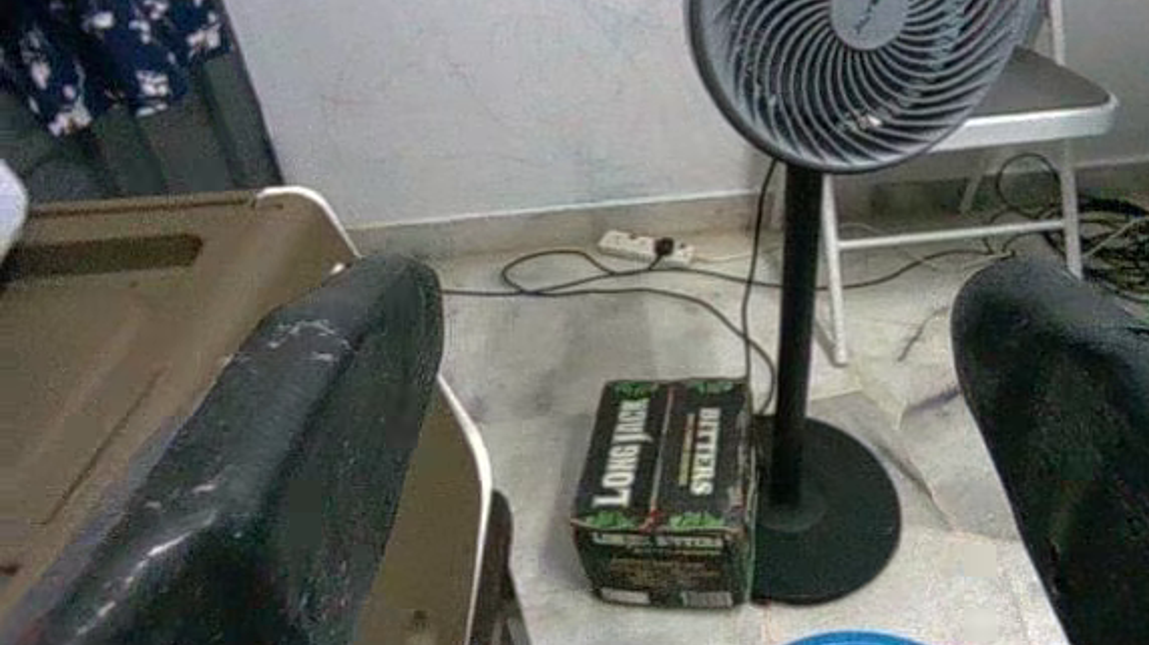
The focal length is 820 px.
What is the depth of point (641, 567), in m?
0.891
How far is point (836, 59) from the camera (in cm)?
61.5
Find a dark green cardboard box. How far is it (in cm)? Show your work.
Pixel: (667, 489)
Edges: (664, 382), (664, 605)
Apparent size = 605 - 382 = 223 px
Real size ≈ 25.2 cm
Distance = focal length * real size / apparent size = 820 * 25.2 / 223 = 92.7 cm
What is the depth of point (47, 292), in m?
0.322
